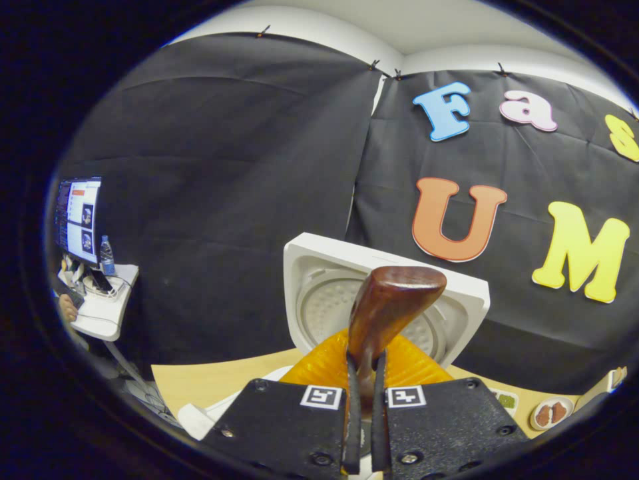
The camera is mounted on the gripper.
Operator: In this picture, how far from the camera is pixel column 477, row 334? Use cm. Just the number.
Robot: 46.1
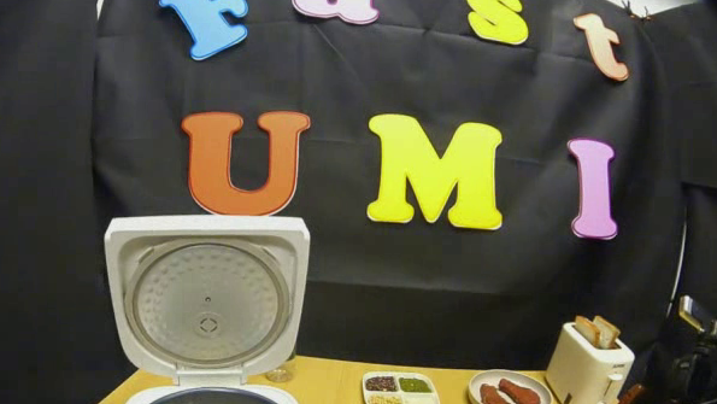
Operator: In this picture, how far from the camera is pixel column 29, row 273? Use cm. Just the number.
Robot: 59.0
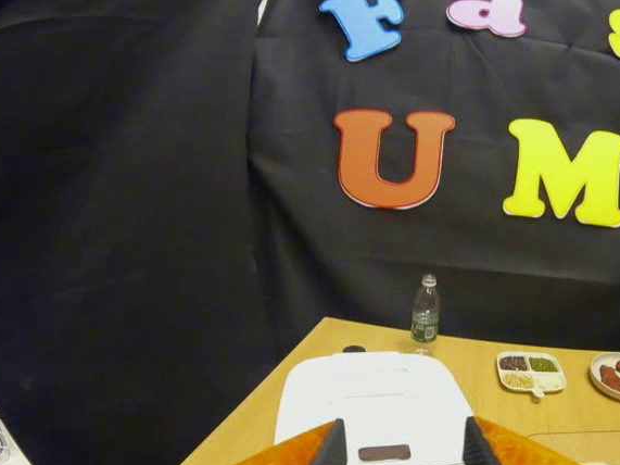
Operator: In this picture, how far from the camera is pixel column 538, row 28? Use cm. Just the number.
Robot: 62.1
